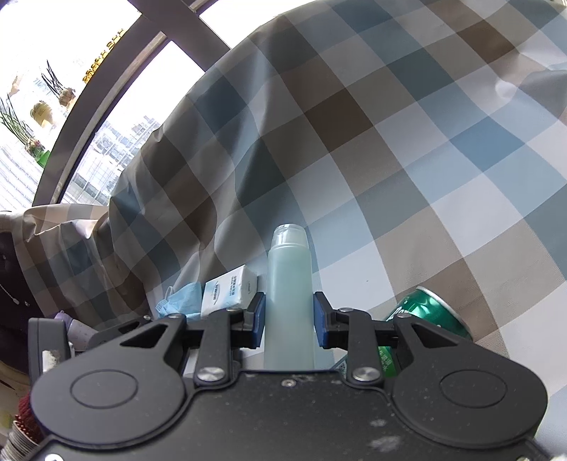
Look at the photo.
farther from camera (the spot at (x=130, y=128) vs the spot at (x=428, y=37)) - The spot at (x=130, y=128)
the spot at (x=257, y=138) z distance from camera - 0.303 meters
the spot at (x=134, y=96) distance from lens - 0.507 meters
